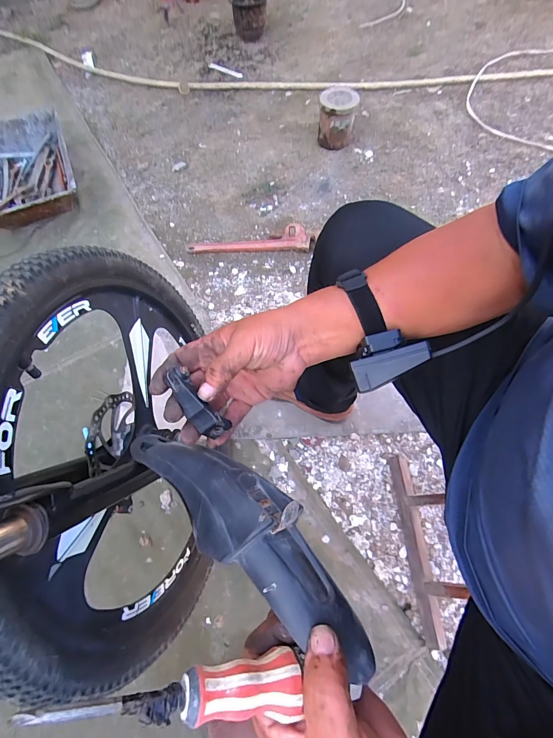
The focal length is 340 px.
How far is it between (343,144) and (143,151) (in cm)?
70.3

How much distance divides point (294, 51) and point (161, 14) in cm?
79.1

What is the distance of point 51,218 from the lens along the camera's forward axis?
994 mm

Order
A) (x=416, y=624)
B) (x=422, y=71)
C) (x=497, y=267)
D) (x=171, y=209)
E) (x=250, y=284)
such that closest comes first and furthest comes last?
(x=497, y=267), (x=416, y=624), (x=250, y=284), (x=171, y=209), (x=422, y=71)

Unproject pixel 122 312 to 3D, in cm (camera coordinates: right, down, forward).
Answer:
(-22.1, -8.1, 47.6)

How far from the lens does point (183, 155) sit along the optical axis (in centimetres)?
118.5

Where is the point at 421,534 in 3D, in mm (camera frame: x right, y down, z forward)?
(274, 316, 674)

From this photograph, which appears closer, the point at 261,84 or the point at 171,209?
the point at 171,209

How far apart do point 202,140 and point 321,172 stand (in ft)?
1.513

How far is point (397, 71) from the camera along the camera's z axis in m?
1.301

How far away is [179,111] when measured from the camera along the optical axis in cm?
127.8

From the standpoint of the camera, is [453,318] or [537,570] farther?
[453,318]

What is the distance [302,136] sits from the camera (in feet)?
3.829

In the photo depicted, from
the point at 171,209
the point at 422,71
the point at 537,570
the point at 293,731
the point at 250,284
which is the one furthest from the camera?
the point at 422,71

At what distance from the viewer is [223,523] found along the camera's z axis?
0.851 ft

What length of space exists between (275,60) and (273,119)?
39.3cm

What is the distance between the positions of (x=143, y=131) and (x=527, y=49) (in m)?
1.464

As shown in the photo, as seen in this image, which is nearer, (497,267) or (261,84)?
(497,267)

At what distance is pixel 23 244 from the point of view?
3.204 feet

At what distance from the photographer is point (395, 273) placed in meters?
0.319

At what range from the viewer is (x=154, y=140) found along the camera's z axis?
1237 millimetres

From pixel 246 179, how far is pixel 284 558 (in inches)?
47.11

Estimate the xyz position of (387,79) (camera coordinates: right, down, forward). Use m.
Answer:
(0.407, -1.076, 1.297)
